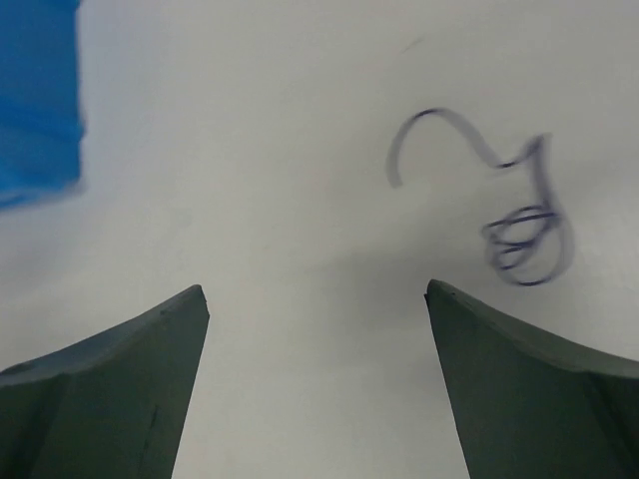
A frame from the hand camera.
(1) Quick one: depth of the point at <523, 15>, in metres? Just the number.
Solution: 0.205
(2) Compute the depth of the point at <503, 141> in camera coordinates. [metres] Just the number.
Solution: 0.207
(3) am i right that the point at <439, 459> is further from camera than the point at <294, 278>
Write 1 for yes and 0 for no.
Solution: 0
(4) Can you estimate how far the point at <408, 438> is from the point at <523, 15>, in metres? Just the number.
Solution: 0.243
(5) How far would I have to move to get from the point at <52, 289> to the point at <439, 459> in a straight line, in metres? Just the number.
Solution: 0.395
(6) Need the farther of the point at <52, 289> and the point at <581, 307> from the camera.
Solution: point at <52, 289>
(7) How far away from the viewer does the point at <408, 438> sit, in metres? Just the number.
Solution: 0.227
(8) I need the actual distance from the point at <581, 307> to the point at <294, 278>, not the on-screen one. [metres] Just the number.
Solution: 0.164
